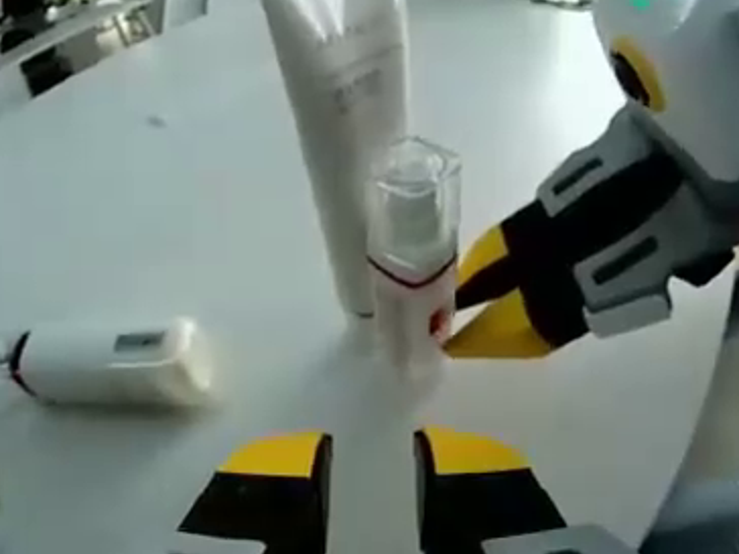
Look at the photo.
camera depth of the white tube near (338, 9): 118 mm
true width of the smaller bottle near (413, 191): 31 mm
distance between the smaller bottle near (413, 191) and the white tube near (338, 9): 61 mm
